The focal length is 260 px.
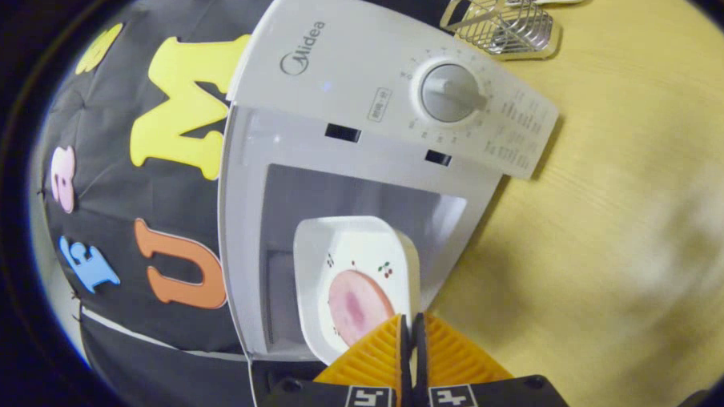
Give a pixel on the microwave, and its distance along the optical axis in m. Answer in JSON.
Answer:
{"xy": [368, 81], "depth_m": 0.112}

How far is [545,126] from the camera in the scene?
0.154 m

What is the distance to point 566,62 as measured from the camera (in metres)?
0.152

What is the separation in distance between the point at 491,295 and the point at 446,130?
0.601ft

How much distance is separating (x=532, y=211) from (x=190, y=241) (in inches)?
25.23

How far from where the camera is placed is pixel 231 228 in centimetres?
17.3

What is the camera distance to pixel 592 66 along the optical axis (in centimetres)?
12.6

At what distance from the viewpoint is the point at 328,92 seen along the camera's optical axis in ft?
0.364

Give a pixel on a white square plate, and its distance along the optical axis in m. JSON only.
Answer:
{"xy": [350, 244], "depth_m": 0.205}

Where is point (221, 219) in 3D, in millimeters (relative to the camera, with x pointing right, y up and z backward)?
(-103, -12, -167)

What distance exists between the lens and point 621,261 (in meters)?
0.102

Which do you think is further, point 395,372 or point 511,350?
point 511,350

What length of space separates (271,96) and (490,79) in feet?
0.409

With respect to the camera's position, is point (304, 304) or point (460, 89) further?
point (304, 304)

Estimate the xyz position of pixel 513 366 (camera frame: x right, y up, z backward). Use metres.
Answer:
(0.132, -0.171, -0.159)

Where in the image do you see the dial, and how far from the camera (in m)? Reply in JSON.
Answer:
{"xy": [452, 92], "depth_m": 0.119}

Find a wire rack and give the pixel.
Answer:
(509, 25)

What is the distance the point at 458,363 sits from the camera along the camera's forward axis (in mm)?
77

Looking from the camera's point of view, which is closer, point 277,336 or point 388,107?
point 388,107

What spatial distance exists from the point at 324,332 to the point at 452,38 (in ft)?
0.983

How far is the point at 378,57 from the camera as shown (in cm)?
10.6
